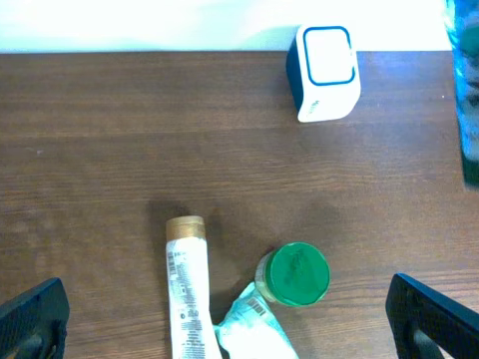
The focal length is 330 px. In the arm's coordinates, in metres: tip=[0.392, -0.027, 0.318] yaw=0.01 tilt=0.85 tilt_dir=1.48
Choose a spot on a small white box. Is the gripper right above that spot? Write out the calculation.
Small white box: at (322, 71)
Spot straight below the gripper: (199, 306)
Error right in the picture ~ 0.159 m
Error up in the picture ~ 0.311 m
Picture right, in the arm's axes = (cos(yaw), sin(yaw)) = (cos(0.01), sin(0.01)) = (1.000, 0.010)
Picture up, in the arm's axes = (-sin(yaw), cos(yaw)) = (-0.010, 1.000)
Move = error right * picture right + error up * picture up = 0.159 * (1.000, 0.010) + 0.311 * (-0.010, 1.000) = (0.156, 0.313) m
Goal = tip + move = (0.392, -0.027) + (0.156, 0.313) = (0.548, 0.286) m
Length of the move = sqrt(0.156**2 + 0.313**2) = 0.350 m
Lined up (within 0.02 m)? 0.350 >= 0.02, so no
